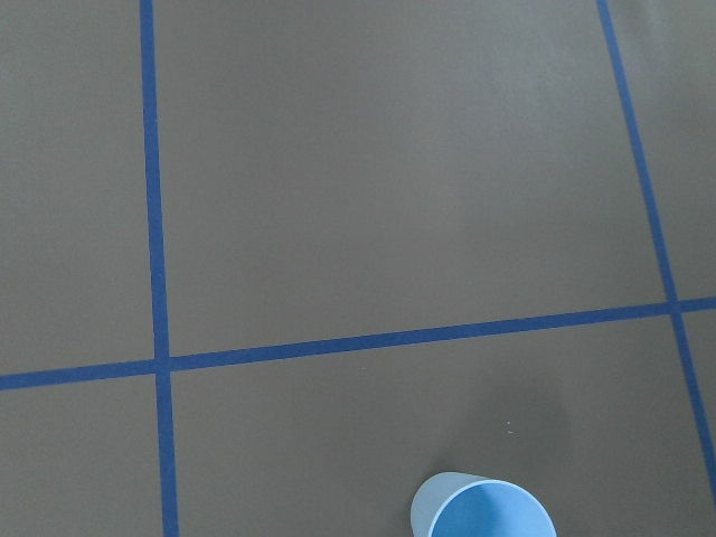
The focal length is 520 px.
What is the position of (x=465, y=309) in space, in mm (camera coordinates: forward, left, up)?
(378, -79, -28)

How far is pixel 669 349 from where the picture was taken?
38.9cm

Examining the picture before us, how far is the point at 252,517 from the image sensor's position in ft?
1.118

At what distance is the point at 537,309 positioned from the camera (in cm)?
38.3

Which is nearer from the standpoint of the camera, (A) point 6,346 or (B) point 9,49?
(A) point 6,346

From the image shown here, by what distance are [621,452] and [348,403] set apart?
0.200 m

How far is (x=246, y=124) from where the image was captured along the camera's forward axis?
38.3 centimetres

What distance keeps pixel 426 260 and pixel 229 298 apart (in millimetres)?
144

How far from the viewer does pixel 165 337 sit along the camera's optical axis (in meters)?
0.354

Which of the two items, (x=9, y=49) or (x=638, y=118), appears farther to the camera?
(x=638, y=118)

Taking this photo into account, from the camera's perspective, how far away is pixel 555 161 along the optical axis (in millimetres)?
404

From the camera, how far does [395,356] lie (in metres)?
0.367

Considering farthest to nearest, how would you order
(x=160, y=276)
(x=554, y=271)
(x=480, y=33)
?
(x=480, y=33) > (x=554, y=271) > (x=160, y=276)

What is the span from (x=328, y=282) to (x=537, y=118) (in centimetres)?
21.1

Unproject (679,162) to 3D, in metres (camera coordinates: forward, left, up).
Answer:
(0.415, -0.258, 0.087)

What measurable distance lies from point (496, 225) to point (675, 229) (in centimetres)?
14.5

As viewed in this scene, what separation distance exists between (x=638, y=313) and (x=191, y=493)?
343 mm

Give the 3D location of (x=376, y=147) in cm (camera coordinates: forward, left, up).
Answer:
(39.1, -1.4, 9.3)

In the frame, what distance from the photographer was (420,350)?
37.0 cm

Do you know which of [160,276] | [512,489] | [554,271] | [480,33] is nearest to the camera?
[512,489]

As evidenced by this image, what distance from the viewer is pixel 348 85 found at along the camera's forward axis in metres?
0.397

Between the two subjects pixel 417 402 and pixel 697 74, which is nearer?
pixel 417 402

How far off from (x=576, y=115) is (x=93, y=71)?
14.54 inches
